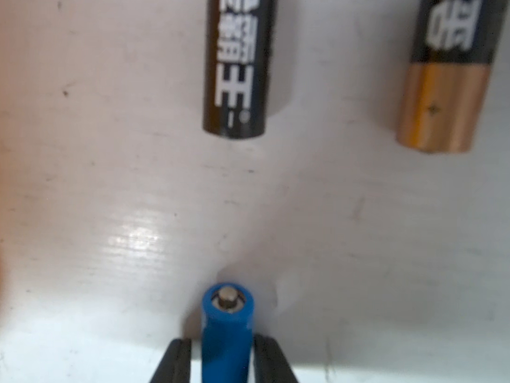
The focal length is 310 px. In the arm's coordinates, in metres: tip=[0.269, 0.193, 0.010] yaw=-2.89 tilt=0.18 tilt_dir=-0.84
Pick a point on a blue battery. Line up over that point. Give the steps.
Blue battery: at (229, 303)
Going straight down, the gripper lands at: (219, 355)
Offset right in the image: about 0.003 m
Offset up in the image: about 0.024 m
Image right, in the arm's axes = (cos(yaw), sin(yaw)) = (cos(-2.89), sin(-2.89)) = (-0.969, -0.249)
Image up, in the arm's axes = (-sin(yaw), cos(yaw)) = (0.249, -0.969)
Move = offset right * image right + offset up * image up = 0.003 * (-0.969, -0.249) + 0.024 * (0.249, -0.969) = (0.003, -0.024) m
Goal = tip + move = (0.269, 0.193) + (0.003, -0.024) = (0.272, 0.169) m
Length of the move = sqrt(0.003^2 + (-0.024)^2) = 0.024 m
Lined up already (within 0.02 m)? 0.024 >= 0.02, so no
